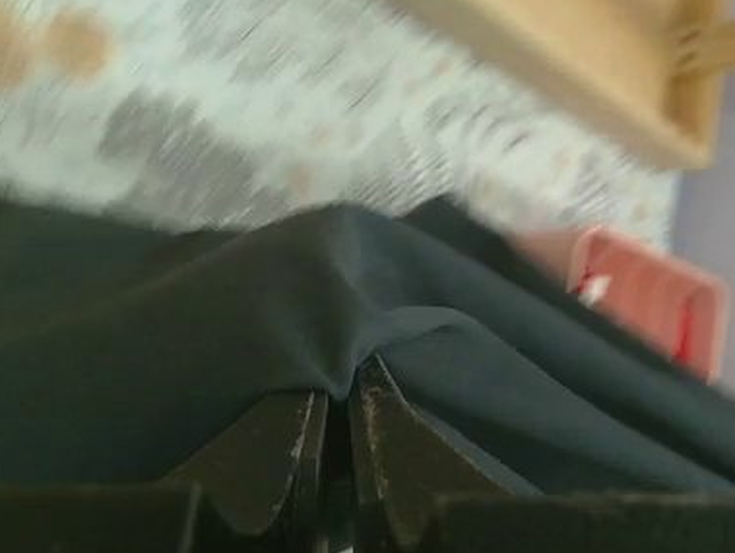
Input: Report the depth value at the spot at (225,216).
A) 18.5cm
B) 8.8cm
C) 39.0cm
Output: C
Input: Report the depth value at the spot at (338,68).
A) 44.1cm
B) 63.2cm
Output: A
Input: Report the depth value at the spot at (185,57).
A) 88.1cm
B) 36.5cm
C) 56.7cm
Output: B
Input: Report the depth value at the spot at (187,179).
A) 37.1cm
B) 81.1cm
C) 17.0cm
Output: A
